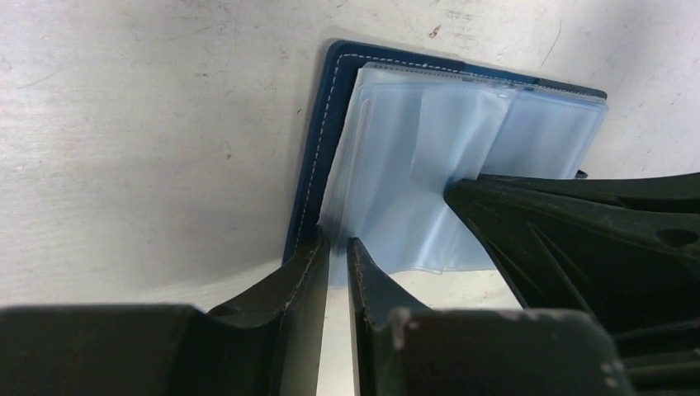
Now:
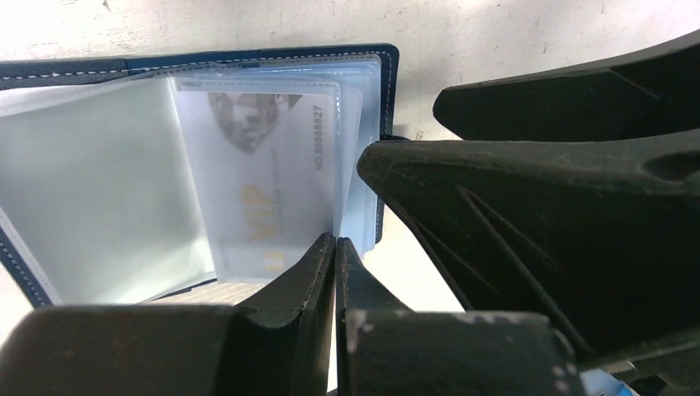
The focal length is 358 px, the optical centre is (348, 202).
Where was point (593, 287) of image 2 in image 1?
moved
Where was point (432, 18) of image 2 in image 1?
[609, 136]
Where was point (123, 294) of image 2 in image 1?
hidden
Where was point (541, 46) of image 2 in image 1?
[643, 166]
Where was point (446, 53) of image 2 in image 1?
[603, 159]
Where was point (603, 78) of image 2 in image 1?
moved
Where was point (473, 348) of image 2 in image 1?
on the gripper
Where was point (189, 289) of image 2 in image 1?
hidden
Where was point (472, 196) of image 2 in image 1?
moved
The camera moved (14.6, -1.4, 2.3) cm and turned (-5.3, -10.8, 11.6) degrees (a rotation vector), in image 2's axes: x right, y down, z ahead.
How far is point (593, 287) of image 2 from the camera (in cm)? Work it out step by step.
In image 1: it moved, so can't triangulate
Depth by eye ≈ 8.2 cm
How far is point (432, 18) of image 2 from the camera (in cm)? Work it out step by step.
In image 1: (609, 136)
Lens distortion: small
With the camera's turn undone = (609, 136) rotated by (5.3, 10.8, -11.6) degrees = (713, 15)
Shift in x = 713 − 432 = 281 px
Pixels from centre = 713 − 348 = 365 px
Depth = (focal length × move right − pixels from centre × move ahead) ÷ shift = (358 × 14.6 − 365 × 2.3) ÷ 281 = (5226.8 − 839.5) ÷ 281 = 4387.3 ÷ 281 = 15.6 cm
